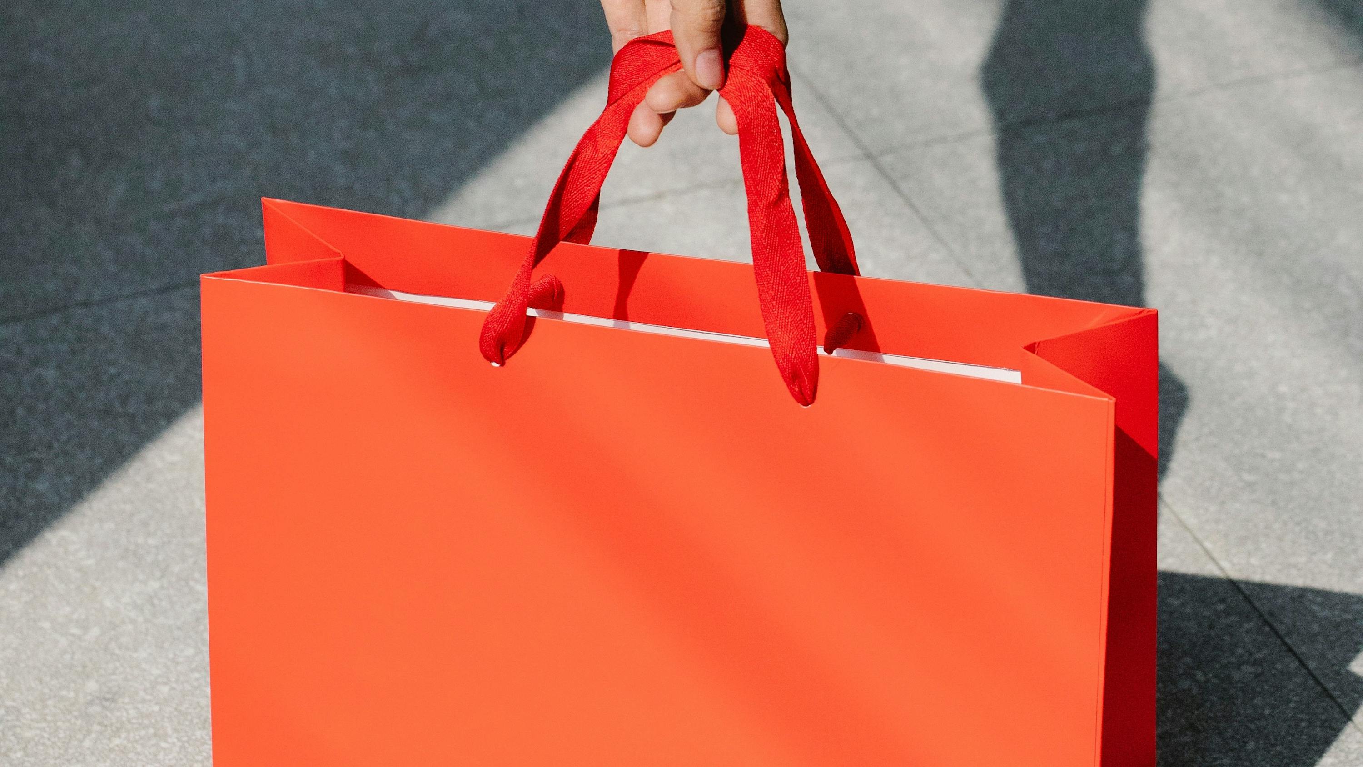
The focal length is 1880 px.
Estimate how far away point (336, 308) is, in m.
0.785
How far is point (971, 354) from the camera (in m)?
0.794
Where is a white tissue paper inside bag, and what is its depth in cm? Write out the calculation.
Location: (699, 334)
Edge pixels: (350, 285), (1021, 378)
Span in the image = sqrt((1021 - 350)**2 + (378 - 285)**2) = 677 px
True span ~ 28.5 cm
Depth = focal length * true span / span in the image = 1880 * 28.5 / 677 = 79.1 cm
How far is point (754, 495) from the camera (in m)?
0.762
